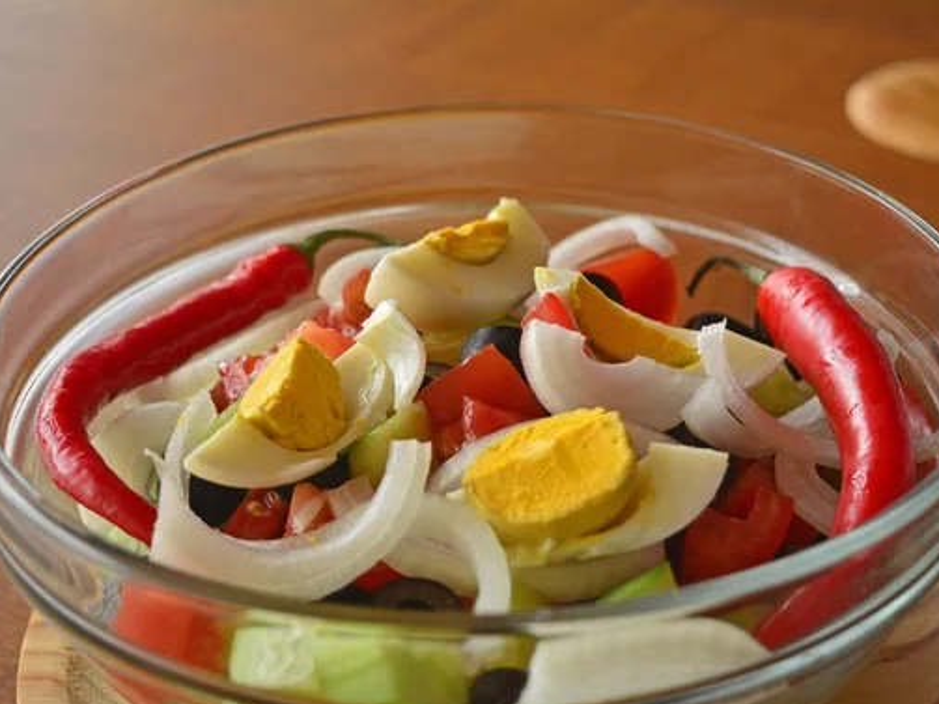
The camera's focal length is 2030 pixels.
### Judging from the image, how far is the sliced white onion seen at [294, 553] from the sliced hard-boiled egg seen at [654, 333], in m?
roughly 0.114 metres

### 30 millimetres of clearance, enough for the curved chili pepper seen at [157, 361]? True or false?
true

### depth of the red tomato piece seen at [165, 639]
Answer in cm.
roughly 37.1 centimetres

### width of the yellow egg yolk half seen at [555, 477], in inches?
roughly 1.0 inches

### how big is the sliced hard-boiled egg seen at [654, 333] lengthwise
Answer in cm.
roughly 5.7 centimetres

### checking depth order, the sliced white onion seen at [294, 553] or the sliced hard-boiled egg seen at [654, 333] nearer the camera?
the sliced white onion

